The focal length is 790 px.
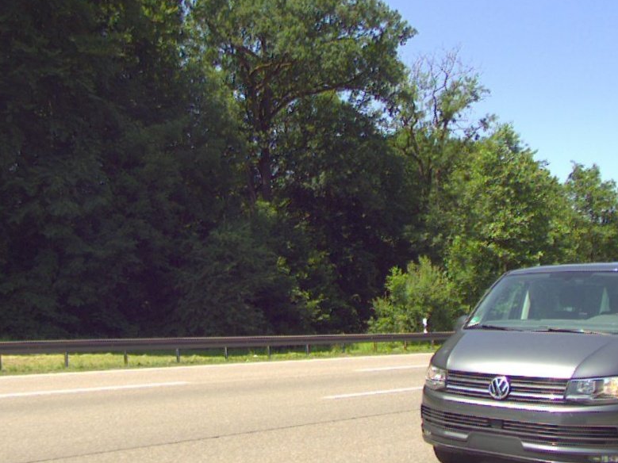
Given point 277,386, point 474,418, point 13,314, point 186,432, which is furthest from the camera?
point 13,314

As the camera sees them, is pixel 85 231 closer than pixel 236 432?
No

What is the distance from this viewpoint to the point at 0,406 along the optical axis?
11.4 meters

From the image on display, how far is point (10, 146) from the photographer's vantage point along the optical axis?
31.4m

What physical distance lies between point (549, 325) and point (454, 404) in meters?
1.08

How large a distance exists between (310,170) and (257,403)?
135 feet

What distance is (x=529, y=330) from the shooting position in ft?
24.4

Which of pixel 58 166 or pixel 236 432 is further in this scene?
pixel 58 166

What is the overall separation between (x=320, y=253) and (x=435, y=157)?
711 inches

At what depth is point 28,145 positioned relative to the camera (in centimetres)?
3322

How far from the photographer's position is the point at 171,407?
11.6 meters

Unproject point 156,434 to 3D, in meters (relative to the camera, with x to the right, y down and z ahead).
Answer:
(-1.75, 2.25, 8.83)

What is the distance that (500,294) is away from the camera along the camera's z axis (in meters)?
8.42

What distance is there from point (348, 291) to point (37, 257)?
989 inches

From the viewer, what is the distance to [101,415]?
10.6 metres

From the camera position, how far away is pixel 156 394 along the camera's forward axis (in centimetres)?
1347

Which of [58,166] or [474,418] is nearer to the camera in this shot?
[474,418]

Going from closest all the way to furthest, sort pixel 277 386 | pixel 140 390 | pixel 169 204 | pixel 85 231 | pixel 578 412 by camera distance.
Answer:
pixel 578 412, pixel 140 390, pixel 277 386, pixel 85 231, pixel 169 204

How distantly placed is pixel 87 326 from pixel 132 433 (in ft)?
91.7

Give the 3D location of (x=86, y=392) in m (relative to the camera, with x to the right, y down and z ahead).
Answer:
(-3.97, 2.77, 13.57)

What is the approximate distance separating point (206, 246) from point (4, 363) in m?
16.8

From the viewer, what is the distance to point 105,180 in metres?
34.1

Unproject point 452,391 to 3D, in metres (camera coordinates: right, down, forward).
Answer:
(1.28, 1.40, 7.38)
